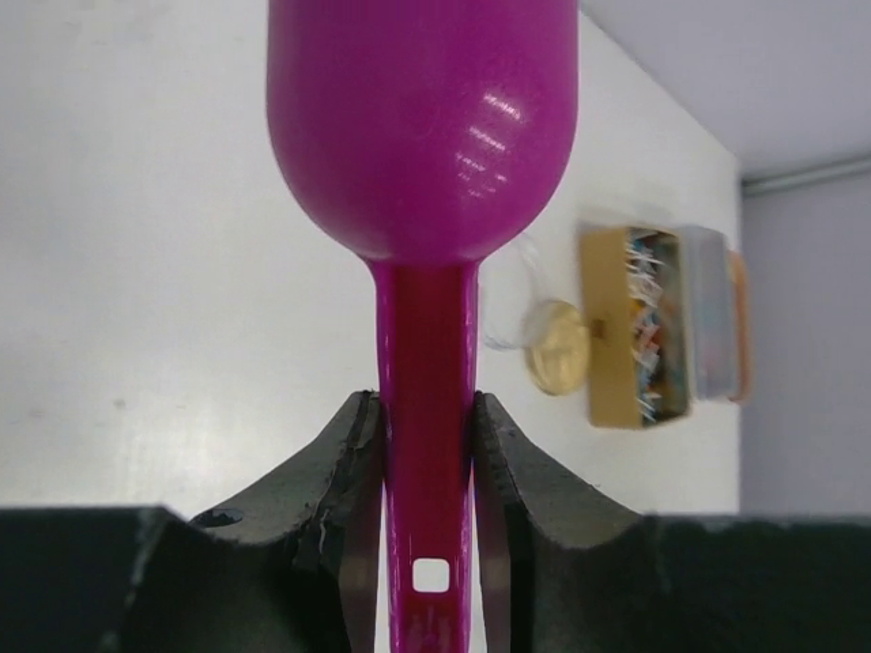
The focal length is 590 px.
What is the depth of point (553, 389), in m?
0.508
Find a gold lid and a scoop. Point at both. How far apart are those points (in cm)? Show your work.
Gold lid: at (558, 353), depth ≈ 51.1 cm
Scoop: at (422, 89), depth ≈ 9.6 cm
Gap across the image ≈ 12.2 cm
Depth gap = 51.1 − 9.6 = 41.5 cm
Straight-line distance = √(gap across the image² + depth gap²) = √(12.2² + 41.5²) = 43.3 cm
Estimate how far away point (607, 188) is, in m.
0.611
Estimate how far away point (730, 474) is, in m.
0.785
